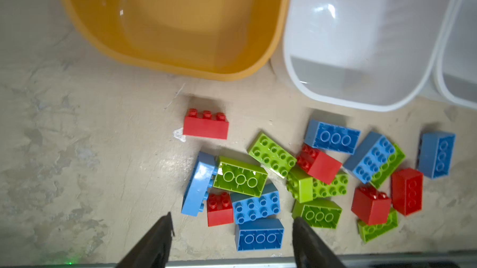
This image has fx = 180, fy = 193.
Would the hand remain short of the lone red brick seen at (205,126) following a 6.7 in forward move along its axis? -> no
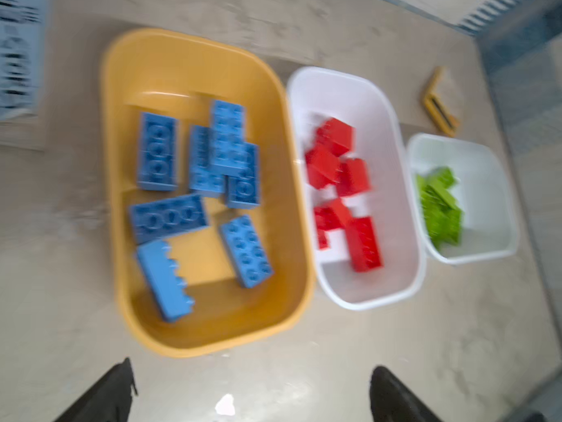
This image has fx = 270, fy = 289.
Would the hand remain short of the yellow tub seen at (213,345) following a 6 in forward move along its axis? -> no
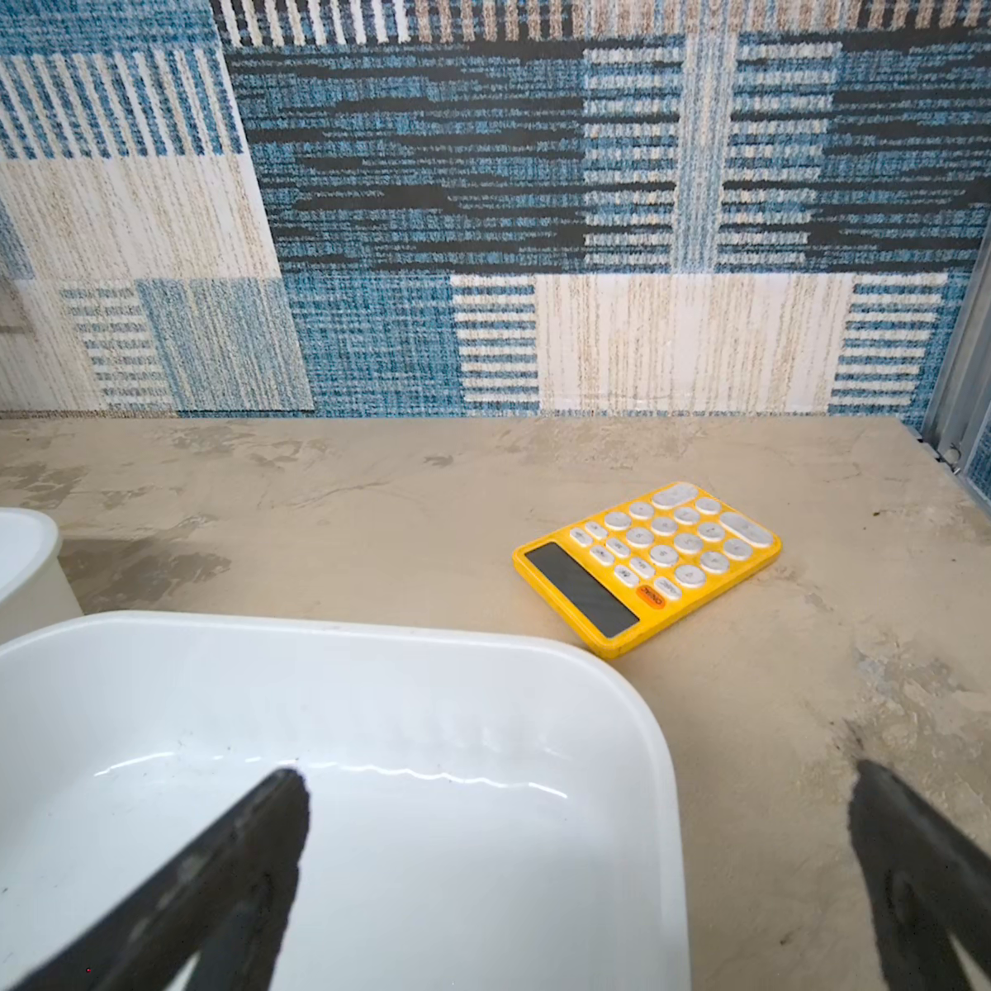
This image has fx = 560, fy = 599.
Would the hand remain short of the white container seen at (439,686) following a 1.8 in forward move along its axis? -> yes
